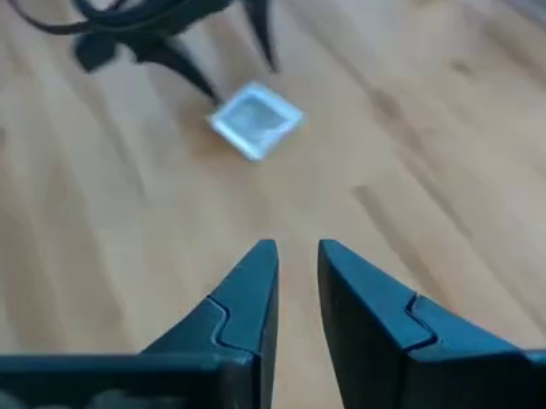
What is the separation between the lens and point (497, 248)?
0.282 meters

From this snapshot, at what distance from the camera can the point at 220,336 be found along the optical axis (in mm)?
63

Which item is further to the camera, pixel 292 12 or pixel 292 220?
pixel 292 12

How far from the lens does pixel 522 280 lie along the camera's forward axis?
0.894 feet

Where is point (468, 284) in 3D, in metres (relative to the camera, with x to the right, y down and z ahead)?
(0.120, 0.049, 0.276)

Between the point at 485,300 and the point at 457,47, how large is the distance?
199 mm

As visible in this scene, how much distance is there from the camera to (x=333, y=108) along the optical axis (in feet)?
1.119

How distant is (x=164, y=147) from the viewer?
348mm

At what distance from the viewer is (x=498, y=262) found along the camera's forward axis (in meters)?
0.278

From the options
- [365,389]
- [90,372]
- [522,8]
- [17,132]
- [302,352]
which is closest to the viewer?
[90,372]

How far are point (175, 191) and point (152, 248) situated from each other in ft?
0.151

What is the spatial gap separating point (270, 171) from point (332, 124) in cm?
5.9

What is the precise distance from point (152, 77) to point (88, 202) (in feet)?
0.405

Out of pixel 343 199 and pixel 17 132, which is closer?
pixel 343 199

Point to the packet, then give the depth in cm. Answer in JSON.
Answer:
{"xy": [255, 119], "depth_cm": 34.6}

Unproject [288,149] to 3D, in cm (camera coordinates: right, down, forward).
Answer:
(1.2, -4.2, 33.2)

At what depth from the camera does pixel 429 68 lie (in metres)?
0.344

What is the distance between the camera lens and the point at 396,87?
0.341m
